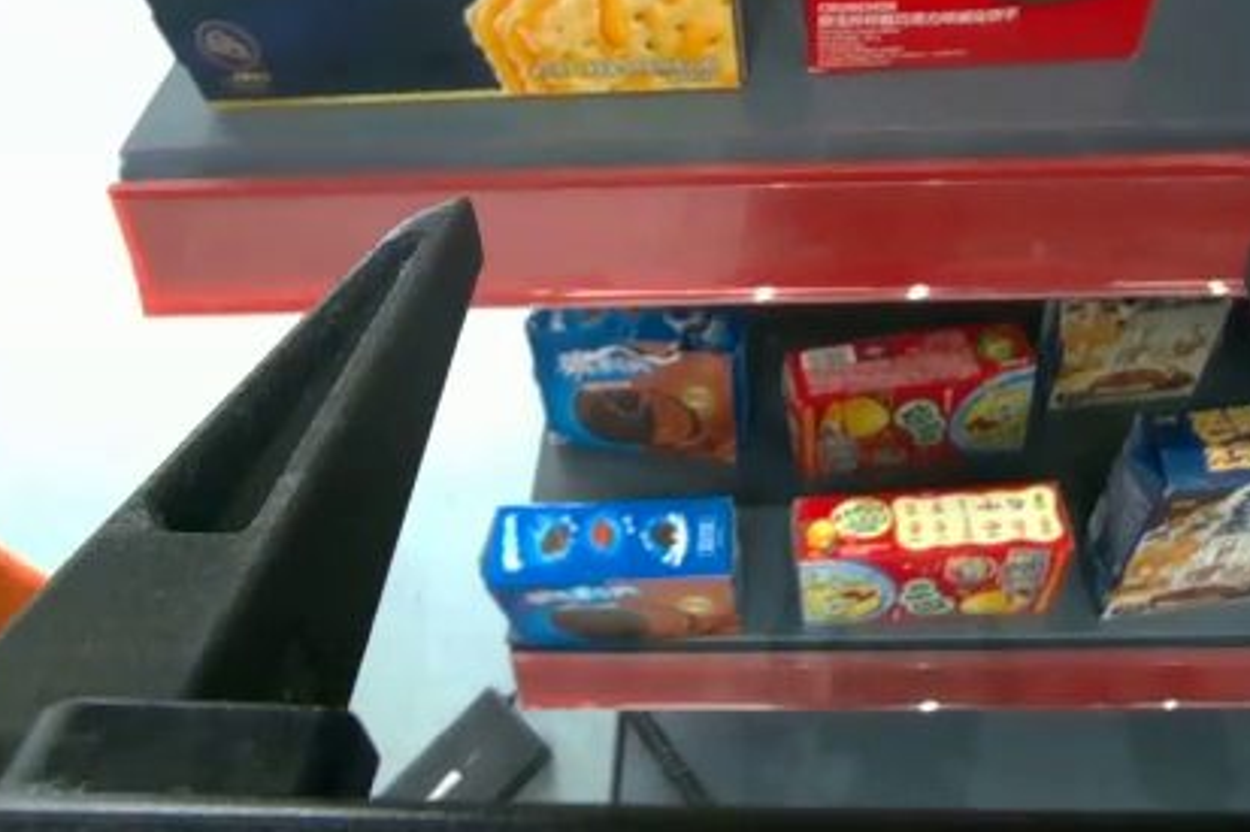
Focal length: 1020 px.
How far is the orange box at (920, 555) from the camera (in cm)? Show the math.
Physical span ≈ 14.3 cm
Endpoints: (798, 563), (1073, 546)
Span in pixels = √((1073 − 798)² + (563 − 546)²) = 276 px
Distance from the camera = focal length × physical span ÷ span in pixels = 1020 × 14.3 ÷ 276 = 52.8 cm
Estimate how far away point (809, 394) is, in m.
0.556
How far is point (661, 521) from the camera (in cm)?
54.0
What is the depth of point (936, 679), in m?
0.567
